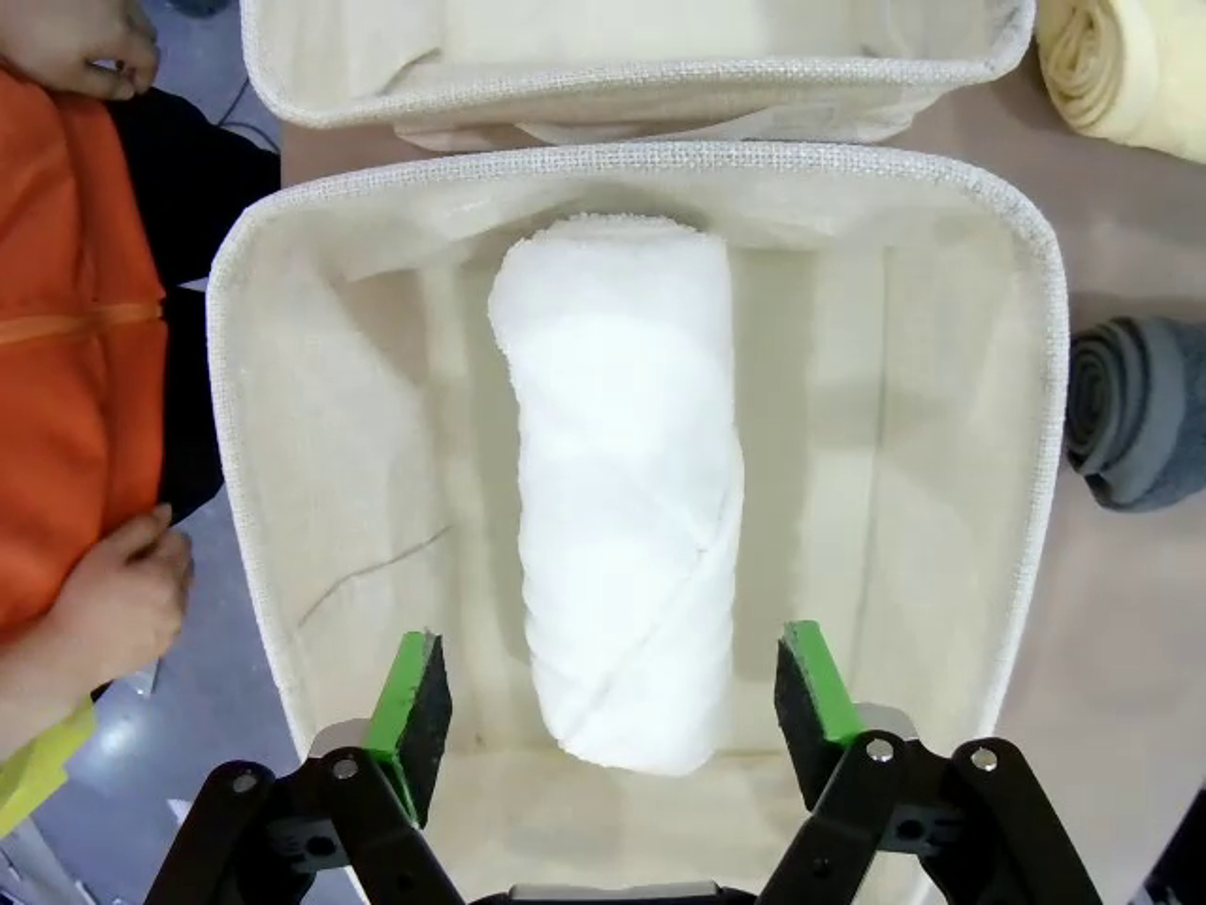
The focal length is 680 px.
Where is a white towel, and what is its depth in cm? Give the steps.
Position in the image: (622, 489)
Endpoints: (520, 503), (742, 488)
Apparent size = √((742 - 520)² + (503 - 488)²) = 223 px
Real size ≈ 7.8 cm
Depth = focal length · real size / apparent size = 680 · 7.8 / 223 = 23.8 cm
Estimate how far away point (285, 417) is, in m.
0.192
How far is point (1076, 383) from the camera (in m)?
0.237
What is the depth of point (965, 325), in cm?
18.8
